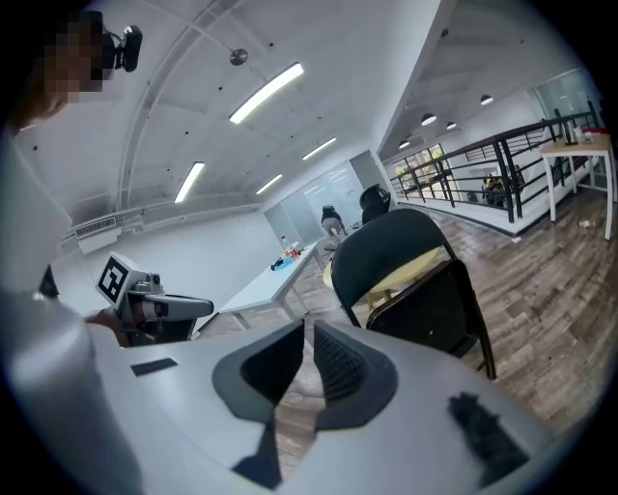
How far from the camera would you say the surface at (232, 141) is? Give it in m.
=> 2.84
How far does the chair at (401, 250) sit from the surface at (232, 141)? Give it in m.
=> 4.26
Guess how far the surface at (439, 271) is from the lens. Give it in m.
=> 0.36
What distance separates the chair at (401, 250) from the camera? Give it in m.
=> 0.45
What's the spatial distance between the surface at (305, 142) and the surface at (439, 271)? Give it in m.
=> 5.78
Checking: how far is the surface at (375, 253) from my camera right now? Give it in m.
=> 0.46
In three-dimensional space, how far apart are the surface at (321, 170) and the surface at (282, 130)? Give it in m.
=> 2.06
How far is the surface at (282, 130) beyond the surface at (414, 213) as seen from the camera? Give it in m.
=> 2.98
